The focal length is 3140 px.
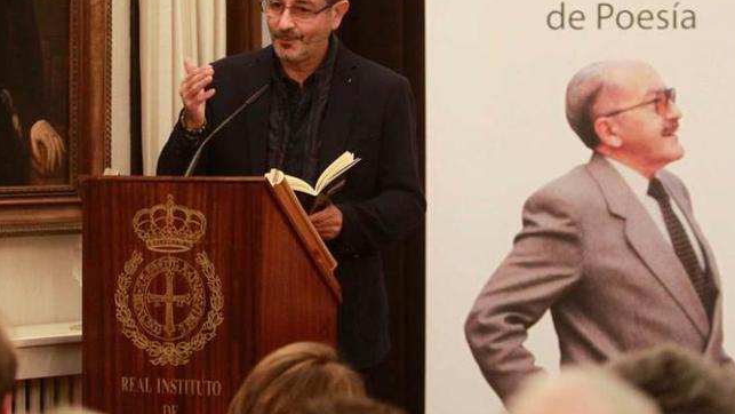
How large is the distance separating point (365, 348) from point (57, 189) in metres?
2.11

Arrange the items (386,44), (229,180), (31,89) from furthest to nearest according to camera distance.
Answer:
(386,44) → (31,89) → (229,180)

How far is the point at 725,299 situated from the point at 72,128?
277 centimetres

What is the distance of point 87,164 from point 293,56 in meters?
2.18

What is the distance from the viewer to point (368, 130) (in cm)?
912

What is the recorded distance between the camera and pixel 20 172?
10.7 m

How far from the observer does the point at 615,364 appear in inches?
156

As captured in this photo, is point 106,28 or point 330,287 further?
point 106,28

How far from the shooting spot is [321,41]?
29.8ft

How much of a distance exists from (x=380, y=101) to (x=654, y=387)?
5.34 meters

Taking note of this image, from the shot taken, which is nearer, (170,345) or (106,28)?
(170,345)

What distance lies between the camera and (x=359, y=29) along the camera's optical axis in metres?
13.1

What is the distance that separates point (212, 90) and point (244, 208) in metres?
0.52

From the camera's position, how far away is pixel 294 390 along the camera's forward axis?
5075 millimetres

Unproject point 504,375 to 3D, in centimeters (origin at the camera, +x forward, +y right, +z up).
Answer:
(938, 41, -50)

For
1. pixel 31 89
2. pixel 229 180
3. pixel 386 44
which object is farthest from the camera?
pixel 386 44

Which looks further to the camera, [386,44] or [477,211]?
[386,44]

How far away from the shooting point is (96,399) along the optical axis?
8.43 m

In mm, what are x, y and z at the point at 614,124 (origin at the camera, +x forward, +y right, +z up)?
(9334, 734, 246)

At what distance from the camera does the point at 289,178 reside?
857cm

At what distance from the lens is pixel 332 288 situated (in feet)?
27.5

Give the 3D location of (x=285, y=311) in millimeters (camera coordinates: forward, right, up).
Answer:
(8245, -216, -275)

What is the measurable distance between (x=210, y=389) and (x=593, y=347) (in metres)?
1.55
